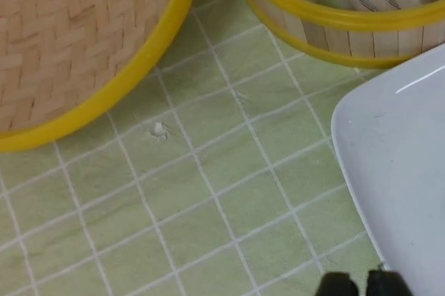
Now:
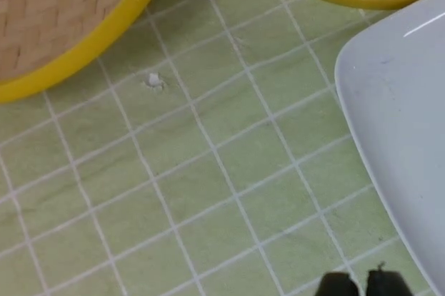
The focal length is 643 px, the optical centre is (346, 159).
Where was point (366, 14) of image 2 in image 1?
[361, 72]
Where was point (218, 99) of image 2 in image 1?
[220, 149]
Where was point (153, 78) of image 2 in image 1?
[158, 128]
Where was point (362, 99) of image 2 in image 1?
[356, 151]
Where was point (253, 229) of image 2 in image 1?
[251, 274]
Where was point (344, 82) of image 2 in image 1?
[340, 135]
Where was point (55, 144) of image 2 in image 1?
[62, 190]
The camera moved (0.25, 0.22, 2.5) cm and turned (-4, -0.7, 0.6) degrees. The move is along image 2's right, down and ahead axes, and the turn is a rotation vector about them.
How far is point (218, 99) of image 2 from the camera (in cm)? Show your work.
Same point in image 1: (220, 149)
Lens distortion: small
With the camera's turn undone = (220, 149) rotated by (4, 0.7, -0.6) degrees = (227, 105)
Disparity in x = 227 - 218 = 9 px, too small to triangulate
Depth by eye ≈ 46.6 cm
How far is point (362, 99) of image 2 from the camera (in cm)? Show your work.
Same point in image 1: (356, 151)
Lens distortion: small
With the camera's turn undone = (356, 151) rotated by (4, 0.7, -0.6) degrees = (364, 106)
Disparity in y = 106 - 99 = 7 px, too small to triangulate
Depth by eye ≈ 44.4 cm
